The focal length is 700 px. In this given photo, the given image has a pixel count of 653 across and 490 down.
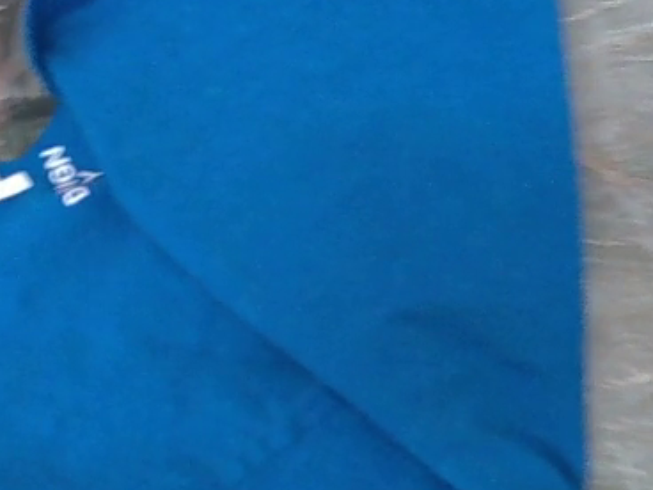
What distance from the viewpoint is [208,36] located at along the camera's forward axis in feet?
0.769

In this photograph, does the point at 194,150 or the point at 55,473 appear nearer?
the point at 55,473

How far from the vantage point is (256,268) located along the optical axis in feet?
0.706

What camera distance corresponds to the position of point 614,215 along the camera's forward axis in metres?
0.226

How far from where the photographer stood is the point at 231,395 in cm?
21.3

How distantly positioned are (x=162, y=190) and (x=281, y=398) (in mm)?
78

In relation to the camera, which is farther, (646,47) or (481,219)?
(646,47)

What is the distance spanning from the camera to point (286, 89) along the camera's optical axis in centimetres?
23.1

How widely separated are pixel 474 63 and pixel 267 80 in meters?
0.067

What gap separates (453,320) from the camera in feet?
0.677

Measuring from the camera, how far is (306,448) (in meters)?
0.208

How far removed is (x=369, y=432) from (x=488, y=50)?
12.7 cm

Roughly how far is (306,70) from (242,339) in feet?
0.299

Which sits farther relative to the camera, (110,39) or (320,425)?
(110,39)

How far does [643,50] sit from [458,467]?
5.90 inches

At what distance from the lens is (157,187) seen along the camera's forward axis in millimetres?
226

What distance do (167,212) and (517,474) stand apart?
5.15 inches

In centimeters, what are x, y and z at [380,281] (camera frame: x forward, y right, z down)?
(21.2, 1.6, 1.1)

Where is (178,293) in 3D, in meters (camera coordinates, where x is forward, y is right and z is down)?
(0.223, -0.049, 0.016)

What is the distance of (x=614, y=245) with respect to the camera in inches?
8.80

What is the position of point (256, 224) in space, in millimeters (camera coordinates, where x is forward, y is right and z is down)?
(221, -23, -6)
